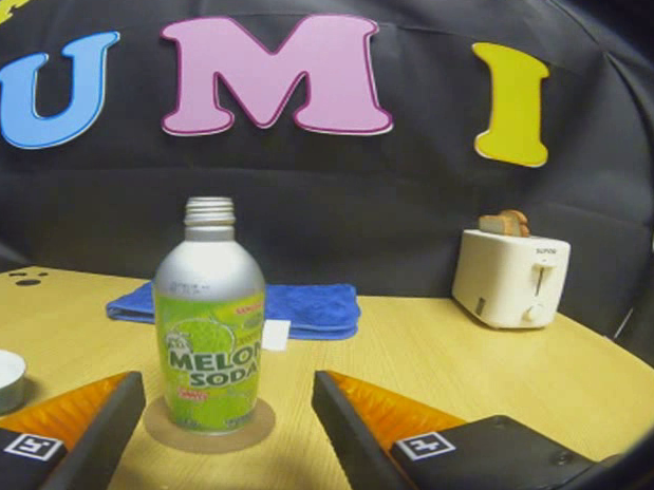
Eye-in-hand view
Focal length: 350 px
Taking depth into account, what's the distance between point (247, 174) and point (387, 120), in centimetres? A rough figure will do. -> 25 centimeters.
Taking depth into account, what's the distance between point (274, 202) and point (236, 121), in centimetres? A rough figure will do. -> 16 centimeters.
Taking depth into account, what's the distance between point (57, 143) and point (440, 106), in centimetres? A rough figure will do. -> 68 centimeters.
